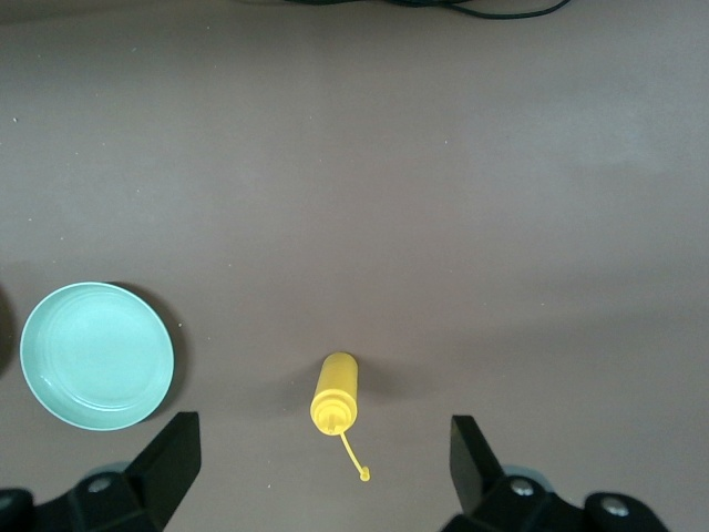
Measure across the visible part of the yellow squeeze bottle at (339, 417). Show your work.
Physical size: about 4.5 cm
Opposite edges: (312, 420), (356, 416)
Size in pixels = sqrt((356 - 312)^2 + (420 - 416)^2) = 44 px
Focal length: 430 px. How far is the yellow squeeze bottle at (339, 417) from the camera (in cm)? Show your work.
Depth = focal length * physical size / size in pixels = 430 * 4.5 / 44 = 44.0 cm
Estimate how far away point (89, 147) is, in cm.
54.3
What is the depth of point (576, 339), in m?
0.568
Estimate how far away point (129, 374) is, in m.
0.572
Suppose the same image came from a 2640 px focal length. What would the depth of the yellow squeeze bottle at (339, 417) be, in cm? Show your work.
Depth = focal length * physical size / size in pixels = 2640 * 4.5 / 44 = 270.0 cm
